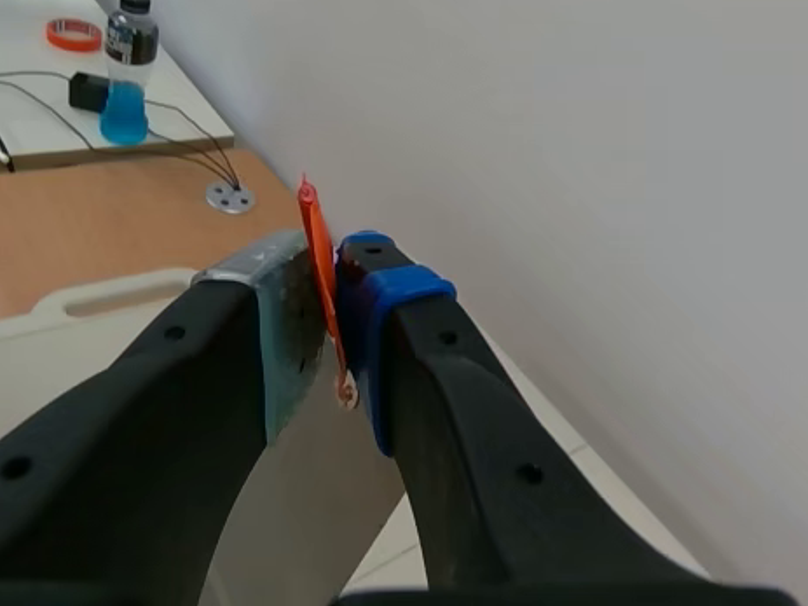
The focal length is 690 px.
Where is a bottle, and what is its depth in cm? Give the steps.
Location: (133, 32)
Endpoints: (109, 66), (151, 68)
Size in pixels = sqrt((151 - 109)**2 + (68 - 66)**2) = 42 px
True size ~ 5.6 cm
Distance from the camera = focal length * true size / size in pixels = 690 * 5.6 / 42 = 92.0 cm
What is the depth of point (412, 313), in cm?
9.8
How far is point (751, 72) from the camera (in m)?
0.539
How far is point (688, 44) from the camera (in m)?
0.572
